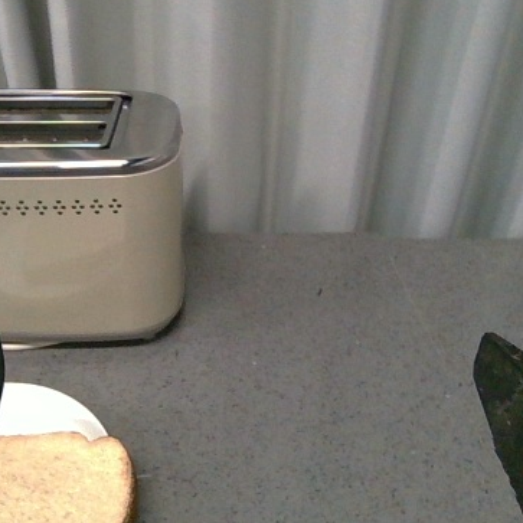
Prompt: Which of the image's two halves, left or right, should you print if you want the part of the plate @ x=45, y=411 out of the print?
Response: right

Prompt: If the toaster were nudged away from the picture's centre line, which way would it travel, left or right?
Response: left

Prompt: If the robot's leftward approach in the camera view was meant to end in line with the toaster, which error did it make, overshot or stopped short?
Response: stopped short

